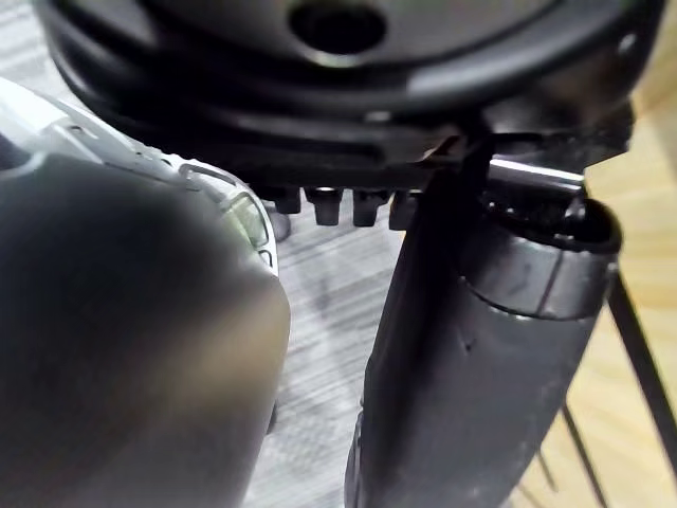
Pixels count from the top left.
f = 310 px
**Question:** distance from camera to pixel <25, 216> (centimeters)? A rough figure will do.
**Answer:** 7 centimeters

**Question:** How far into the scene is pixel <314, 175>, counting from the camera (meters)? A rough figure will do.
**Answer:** 0.07 meters

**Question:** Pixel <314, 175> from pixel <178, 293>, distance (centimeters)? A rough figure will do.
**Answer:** 5 centimeters

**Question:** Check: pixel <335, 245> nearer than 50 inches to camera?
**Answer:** Yes

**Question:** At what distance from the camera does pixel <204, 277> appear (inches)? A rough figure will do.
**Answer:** 3 inches

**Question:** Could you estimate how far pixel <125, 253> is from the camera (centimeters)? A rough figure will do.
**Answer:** 8 centimeters

